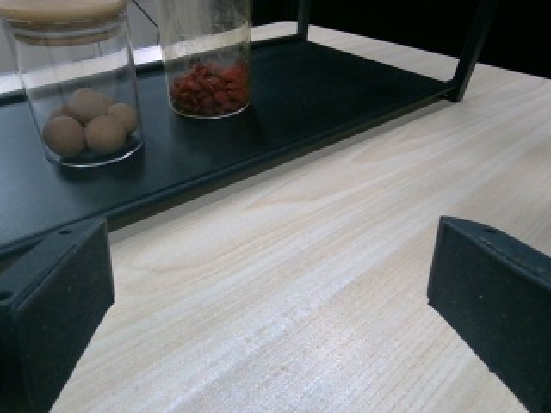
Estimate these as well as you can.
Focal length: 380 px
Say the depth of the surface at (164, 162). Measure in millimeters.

About 224 millimeters

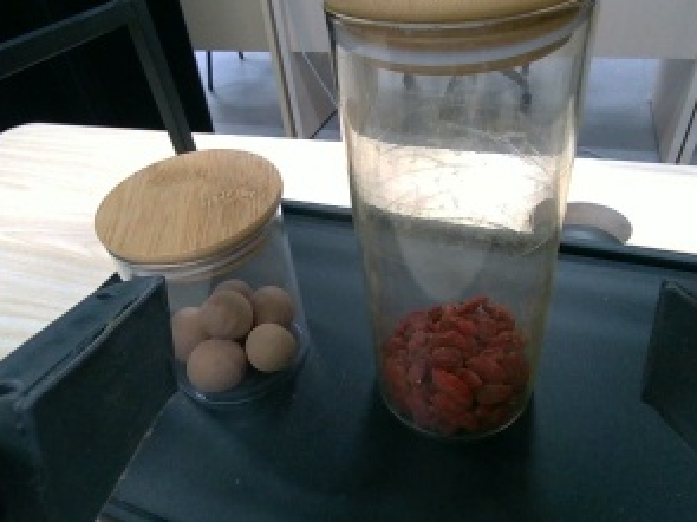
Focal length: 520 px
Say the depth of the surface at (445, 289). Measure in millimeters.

About 153 millimeters

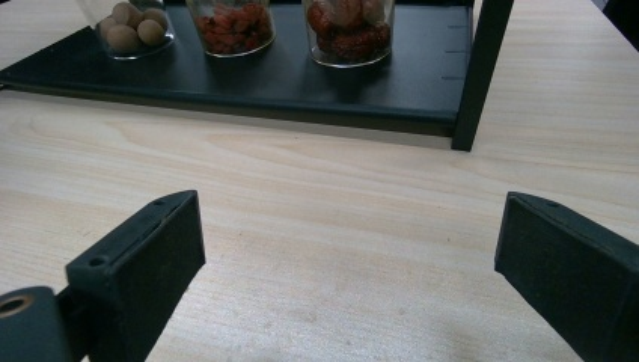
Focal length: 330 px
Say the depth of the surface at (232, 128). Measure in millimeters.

About 212 millimeters

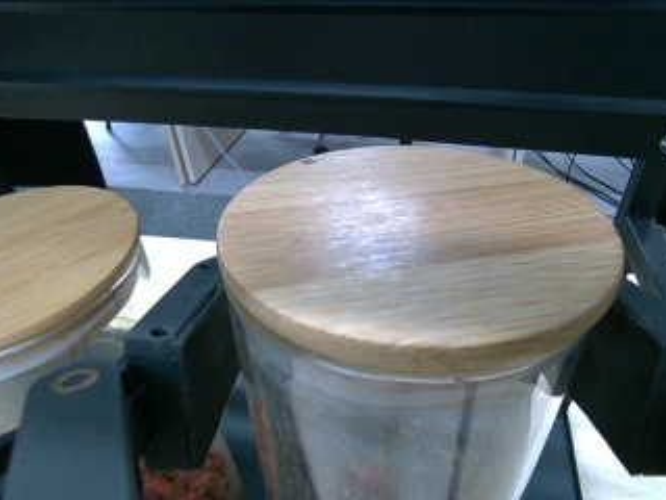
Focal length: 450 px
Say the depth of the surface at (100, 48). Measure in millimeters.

About 182 millimeters

